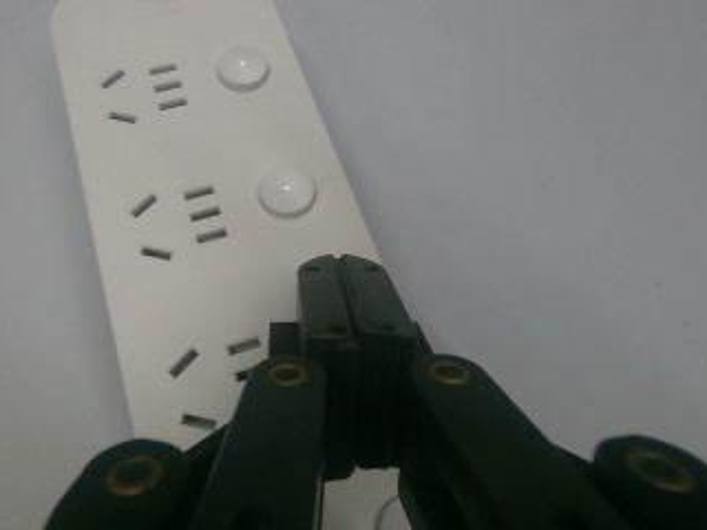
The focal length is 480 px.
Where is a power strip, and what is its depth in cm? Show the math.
Position in the image: (151, 166)
Edge pixels: (91, 230), (344, 178)
Size in the image = sqrt((344 - 91)^2 + (230 - 178)^2) = 258 px
Physical size ≈ 6.6 cm
Distance from the camera = focal length * physical size / size in the image = 480 * 6.6 / 258 = 12.3 cm
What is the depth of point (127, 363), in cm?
10.9
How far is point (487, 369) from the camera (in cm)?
14.5
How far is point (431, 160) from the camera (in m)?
0.169
